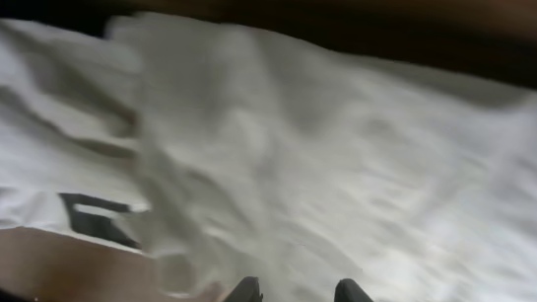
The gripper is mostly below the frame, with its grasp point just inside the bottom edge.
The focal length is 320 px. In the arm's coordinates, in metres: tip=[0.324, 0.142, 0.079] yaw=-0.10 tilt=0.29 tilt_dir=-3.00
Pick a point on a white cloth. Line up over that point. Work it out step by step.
White cloth: at (408, 178)
Going straight down, the gripper lands at: (343, 165)
Gap right in the picture ≈ 0.033 m
Gap up in the picture ≈ -0.003 m
Picture right, in the arm's axes = (cos(yaw), sin(yaw)) = (cos(-0.10), sin(-0.10)) = (0.995, -0.100)
Picture up, in the arm's axes = (-sin(yaw), cos(yaw)) = (0.100, 0.995)
Move = gap right × picture right + gap up × picture up = 0.033 × (0.995, -0.100) + (-0.003) × (0.100, 0.995) = (0.033, -0.006) m
New position = tip + move = (0.324, 0.142) + (0.033, -0.006) = (0.357, 0.136) m
Length of the move = √(0.033² + (-0.006)²) = 0.034 m
Already lined up (within 0.02 m)? 0.034 ≥ 0.02, so no
